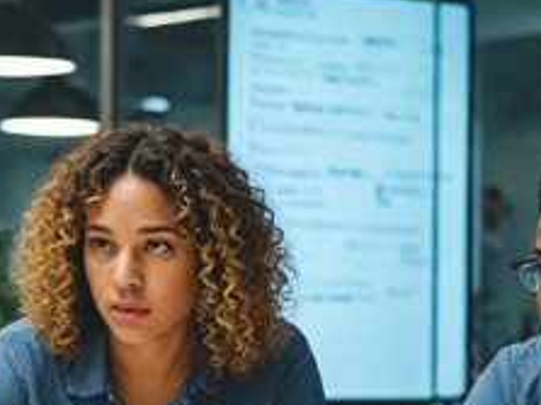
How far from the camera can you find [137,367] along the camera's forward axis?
288cm

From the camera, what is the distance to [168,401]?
9.42 feet

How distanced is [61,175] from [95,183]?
8cm

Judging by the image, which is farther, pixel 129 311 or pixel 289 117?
pixel 289 117

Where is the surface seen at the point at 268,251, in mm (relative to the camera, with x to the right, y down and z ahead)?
(-5, 86, 3059)

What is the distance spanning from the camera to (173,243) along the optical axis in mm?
2920

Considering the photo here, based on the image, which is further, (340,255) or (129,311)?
(340,255)

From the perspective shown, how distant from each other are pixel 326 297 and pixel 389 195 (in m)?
0.49

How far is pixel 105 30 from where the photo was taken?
6.47 m

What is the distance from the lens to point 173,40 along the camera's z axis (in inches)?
487

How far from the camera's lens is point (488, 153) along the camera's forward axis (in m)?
13.1

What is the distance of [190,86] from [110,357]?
982 cm

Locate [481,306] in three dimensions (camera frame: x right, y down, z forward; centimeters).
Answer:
(137, 68, 1131)

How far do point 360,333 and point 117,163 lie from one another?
3.55 m

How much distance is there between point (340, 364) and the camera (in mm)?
6419

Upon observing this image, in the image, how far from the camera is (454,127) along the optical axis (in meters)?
6.84

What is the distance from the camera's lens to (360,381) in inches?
254

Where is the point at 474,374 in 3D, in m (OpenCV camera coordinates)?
(0.84, 0.71, 7.20)

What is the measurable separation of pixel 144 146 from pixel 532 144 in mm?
10174

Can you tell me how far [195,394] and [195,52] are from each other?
974 cm
